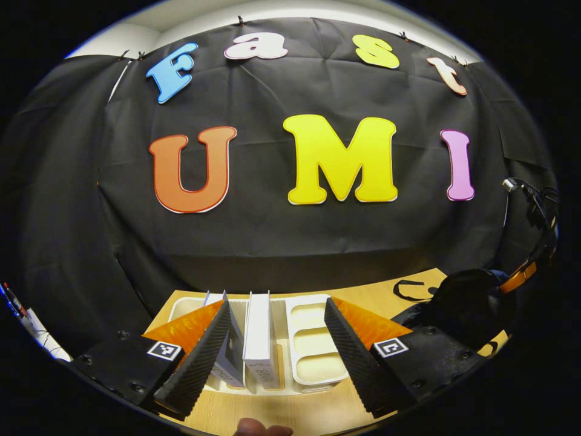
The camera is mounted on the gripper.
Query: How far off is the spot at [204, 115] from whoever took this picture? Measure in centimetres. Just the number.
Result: 43.3
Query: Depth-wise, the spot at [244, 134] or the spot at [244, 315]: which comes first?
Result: spot at [244, 315]
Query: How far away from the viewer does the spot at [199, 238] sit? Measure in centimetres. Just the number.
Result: 52.2
